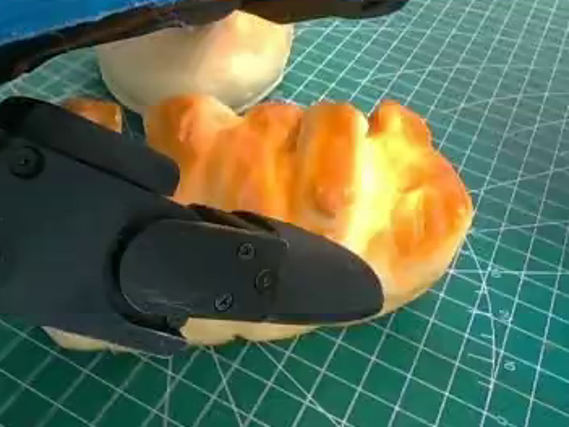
additional distance pixel (386, 21) beyond pixel (469, 406): 14 centimeters.
pixel (211, 343) distance to camera: 15 centimeters.
camera-nearest of pixel (80, 366) and pixel (117, 255): Pixel (117, 255).
estimated 3D distance, pixel (469, 406) to pixel (80, 366): 9 centimeters.
pixel (381, 224) depth from viewpoint: 15 centimeters.
dist pixel (386, 21) to pixel (117, 255): 24 centimeters.
